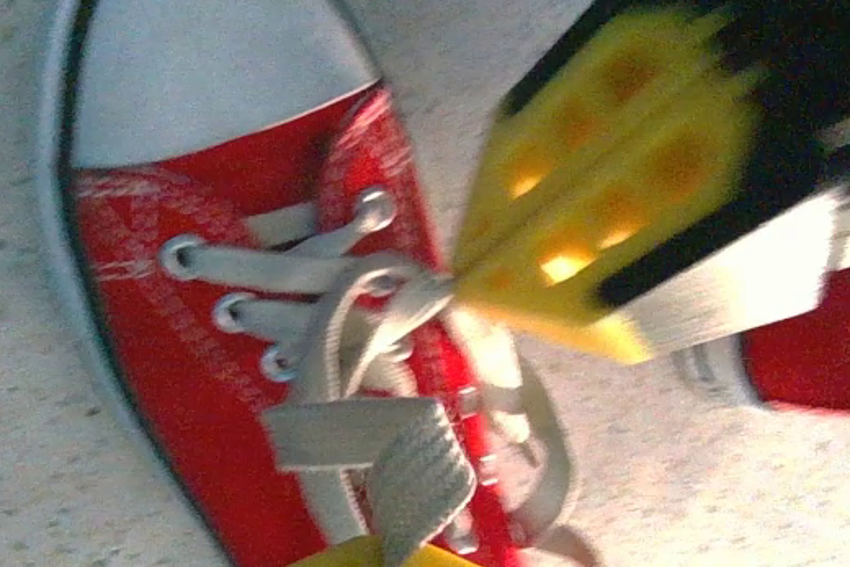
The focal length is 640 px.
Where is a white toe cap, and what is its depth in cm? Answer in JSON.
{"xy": [213, 46], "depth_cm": 12.5}
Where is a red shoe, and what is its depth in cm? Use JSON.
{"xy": [254, 288], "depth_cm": 13.7}
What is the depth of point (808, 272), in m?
0.104
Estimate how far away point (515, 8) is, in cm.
20.6
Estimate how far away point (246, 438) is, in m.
0.150
